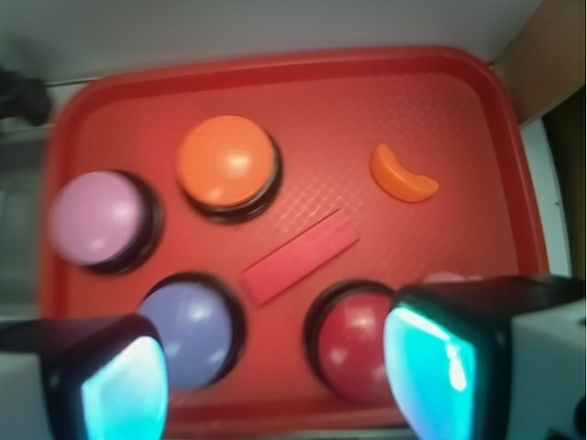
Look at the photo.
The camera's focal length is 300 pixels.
The orange button located at (227, 162) — depth?
=> Estimated at 22.3 centimetres.
How far is the point at (307, 334) from where the picture was taken?
=> Depth: 21.9 centimetres.
Which one is closer to the lens, the point at (271, 143) or the point at (494, 69), in this image?
=> The point at (271, 143).
farther from camera: the point at (284, 210) or the point at (195, 291)?
=> That would be the point at (284, 210).
